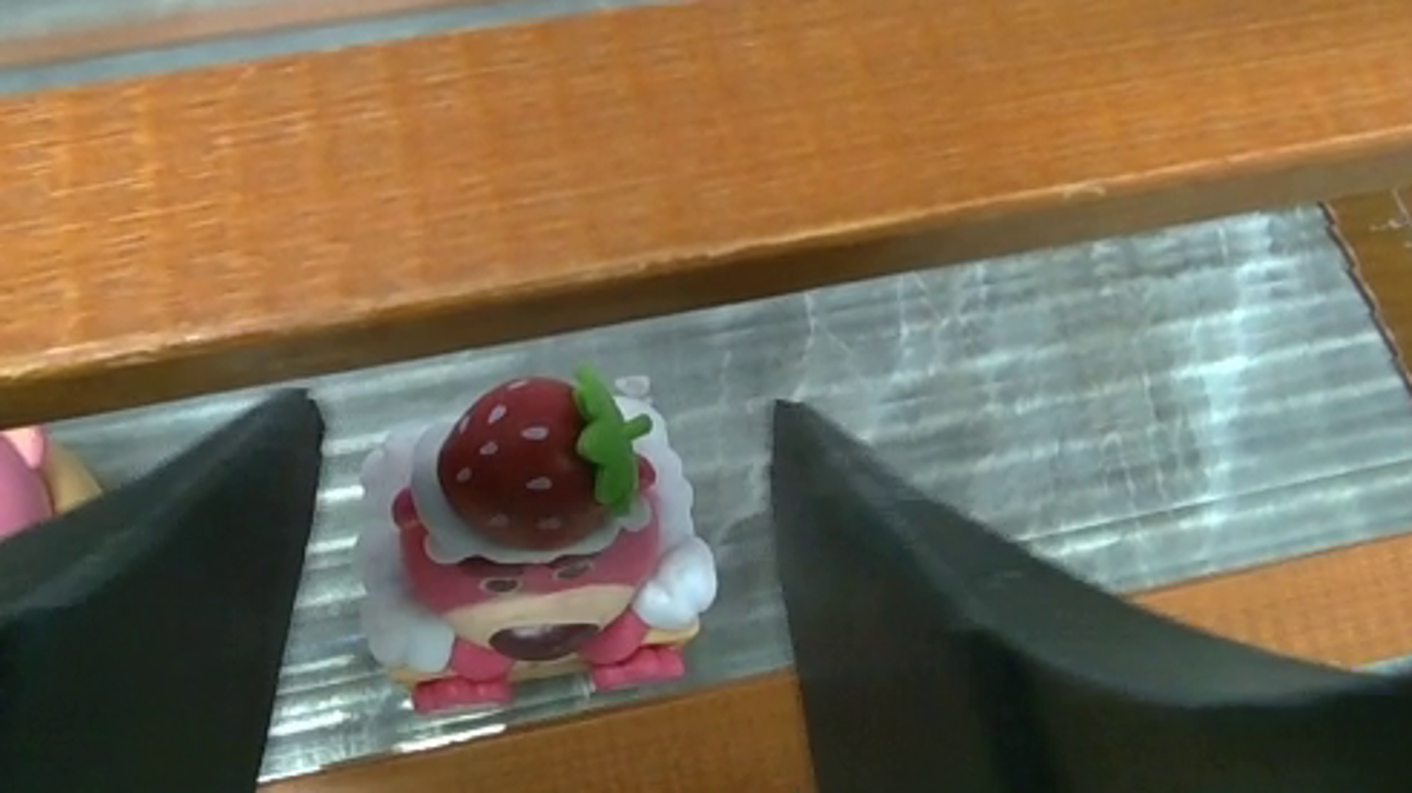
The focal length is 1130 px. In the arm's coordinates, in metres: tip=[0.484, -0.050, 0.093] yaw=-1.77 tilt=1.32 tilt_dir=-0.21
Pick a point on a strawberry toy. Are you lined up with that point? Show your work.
Strawberry toy: pixel (539, 466)
Spot straight below the gripper: (543, 422)
Gap right in the image ≈ 0.000 m
Gap up in the image ≈ -0.008 m
Image right, in the arm's axes = (cos(yaw), sin(yaw)) = (cos(-1.77), sin(-1.77)) = (-0.198, -0.980)
Image up, in the arm's axes = (-sin(yaw), cos(yaw)) = (0.980, -0.198)
Move = gap right · image right + gap up · image up = 0.000 · (-0.198, -0.980) + (-0.008) · (0.980, -0.198) = (-0.008, 0.002) m
Goal = tip + move = (0.484, -0.050) + (-0.008, 0.002) = (0.476, -0.048) m
Length of the move = √((-0.008)² + 0.002²) = 0.008 m
Lined up (within 0.02 m)? 0.008 < 0.02, so yes
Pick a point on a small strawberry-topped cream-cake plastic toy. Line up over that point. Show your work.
Small strawberry-topped cream-cake plastic toy: pixel (530, 547)
Spot straight below the gripper: (543, 422)
Gap right in the image ≈ -0.002 m
Gap up in the image ≈ -0.016 m
Image right, in the arm's axes = (cos(yaw), sin(yaw)) = (cos(-1.77), sin(-1.77)) = (-0.198, -0.980)
Image up, in the arm's axes = (-sin(yaw), cos(yaw)) = (0.980, -0.198)
Move = gap right · image right + gap up · image up = -0.002 · (-0.198, -0.980) + (-0.016) · (0.980, -0.198) = (-0.015, 0.005) m
Goal = tip + move = (0.484, -0.050) + (-0.015, 0.005) = (0.469, -0.045) m
Length of the move = √((-0.015)² + 0.005²) = 0.016 m
Lined up before moving (within 0.02 m)? 0.016 < 0.02, so yes
